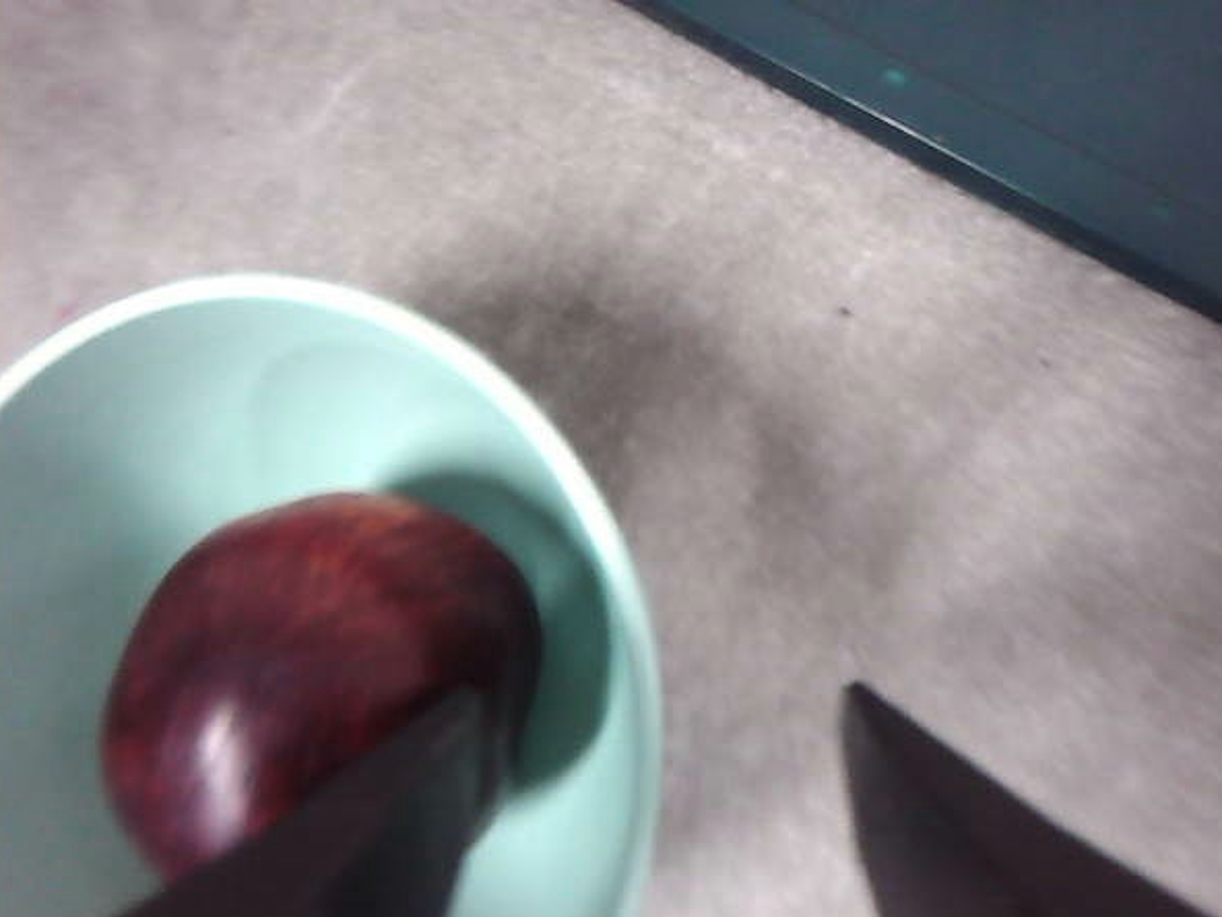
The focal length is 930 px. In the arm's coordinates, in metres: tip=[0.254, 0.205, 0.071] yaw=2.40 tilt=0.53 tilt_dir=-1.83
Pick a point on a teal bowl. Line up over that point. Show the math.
Teal bowl: at (207, 401)
Going straight down, the gripper lands at: (663, 716)
Gap right in the picture ≈ -0.082 m
Gap up in the picture ≈ 0.047 m
Picture right, in the arm's axes = (cos(yaw), sin(yaw)) = (cos(2.40), sin(2.40)) = (-0.737, 0.675)
Picture up, in the arm's axes = (-sin(yaw), cos(yaw)) = (-0.675, -0.737)
Move = gap right * picture right + gap up * picture up = -0.082 * (-0.737, 0.675) + 0.047 * (-0.675, -0.737) = (0.029, -0.090) m
Target = tip + move = (0.254, 0.205) + (0.029, -0.090) = (0.283, 0.115) m
Length of the move = sqrt(0.029^2 + (-0.090)^2) = 0.095 m
Lined up to begin with (within 0.02 m)? 0.095 >= 0.02, so no
